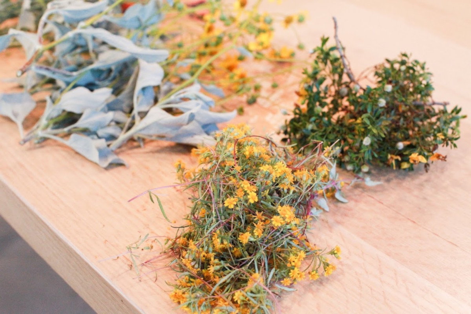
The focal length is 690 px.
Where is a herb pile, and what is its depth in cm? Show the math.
Pixel: (371, 112)
Endpoints: (299, 97), (459, 132)
Size in the image = sqrt((459 - 299)^2 + (132 - 97)^2) = 164 px
Physical size ≈ 15.9 cm
Depth = focal length * physical size / size in the image = 690 * 15.9 / 164 = 66.9 cm
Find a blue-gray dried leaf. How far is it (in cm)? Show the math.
Pixel: (123, 44)
Endpoints: (74, 30), (165, 59)
Size in the image = sqrt((165 - 74)^2 + (59 - 30)^2) = 96 px
Physical size ≈ 9.7 cm
Depth = focal length * physical size / size in the image = 690 * 9.7 / 96 = 69.7 cm
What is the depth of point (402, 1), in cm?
94.9
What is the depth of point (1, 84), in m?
0.785
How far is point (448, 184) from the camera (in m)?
0.668
